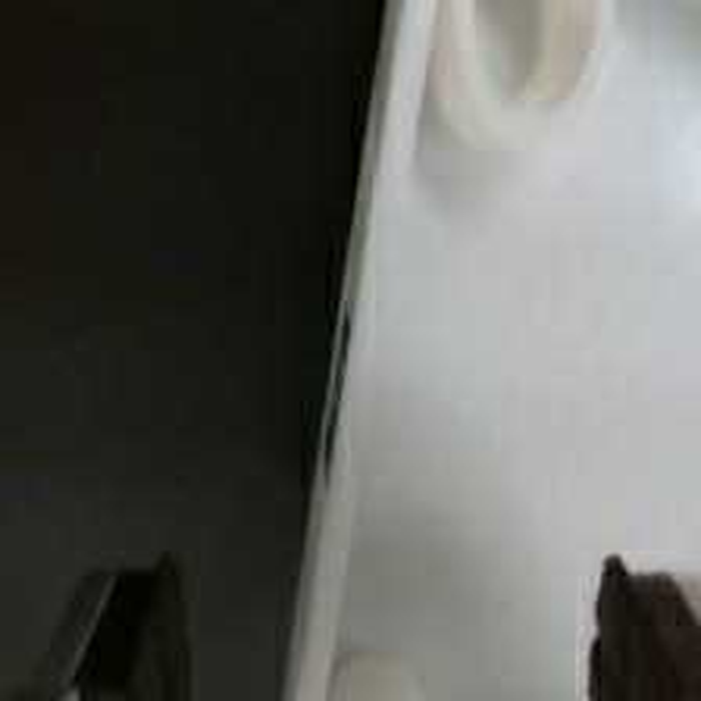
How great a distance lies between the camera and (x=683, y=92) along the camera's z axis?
128 millimetres

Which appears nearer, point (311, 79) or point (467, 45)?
point (467, 45)

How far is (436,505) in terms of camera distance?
0.140m

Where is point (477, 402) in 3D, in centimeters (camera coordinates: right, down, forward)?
(3.4, 0.9, 13.6)

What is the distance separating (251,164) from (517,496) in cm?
9.1

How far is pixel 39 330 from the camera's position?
142mm

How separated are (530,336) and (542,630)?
5.2cm

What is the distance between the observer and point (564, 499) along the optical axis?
0.142 metres

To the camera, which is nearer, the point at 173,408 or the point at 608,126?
the point at 608,126

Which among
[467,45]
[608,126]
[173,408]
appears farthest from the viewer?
[173,408]

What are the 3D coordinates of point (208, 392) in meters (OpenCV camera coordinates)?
(-0.044, 0.008, 0.147)

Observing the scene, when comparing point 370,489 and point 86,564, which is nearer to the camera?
point 370,489

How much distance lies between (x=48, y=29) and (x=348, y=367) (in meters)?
0.093

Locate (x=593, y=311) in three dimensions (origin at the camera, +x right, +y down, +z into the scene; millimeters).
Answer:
(64, -5, 134)

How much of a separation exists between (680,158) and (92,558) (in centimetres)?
18.3

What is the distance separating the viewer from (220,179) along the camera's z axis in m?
0.134

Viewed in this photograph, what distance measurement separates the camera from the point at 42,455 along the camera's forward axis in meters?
0.150

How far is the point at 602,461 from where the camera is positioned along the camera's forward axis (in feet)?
0.463

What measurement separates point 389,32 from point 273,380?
65 millimetres

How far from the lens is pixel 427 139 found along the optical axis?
124mm

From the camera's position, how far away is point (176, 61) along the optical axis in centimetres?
12.8

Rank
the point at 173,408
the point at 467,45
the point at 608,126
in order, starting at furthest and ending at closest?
the point at 173,408, the point at 608,126, the point at 467,45

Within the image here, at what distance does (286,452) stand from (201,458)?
1.02 inches
